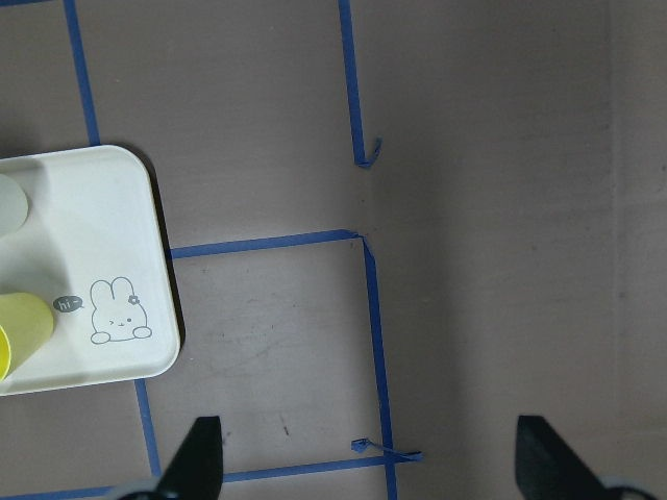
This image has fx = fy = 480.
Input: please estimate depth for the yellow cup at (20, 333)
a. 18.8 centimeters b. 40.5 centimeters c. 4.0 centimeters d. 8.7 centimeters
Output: b
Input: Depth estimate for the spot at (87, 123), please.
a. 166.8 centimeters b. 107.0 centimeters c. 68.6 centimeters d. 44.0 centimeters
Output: d
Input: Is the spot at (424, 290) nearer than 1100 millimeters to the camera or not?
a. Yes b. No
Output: a
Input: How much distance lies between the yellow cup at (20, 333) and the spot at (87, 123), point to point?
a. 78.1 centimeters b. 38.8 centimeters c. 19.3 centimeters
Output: c
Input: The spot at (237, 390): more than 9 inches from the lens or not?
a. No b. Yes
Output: b
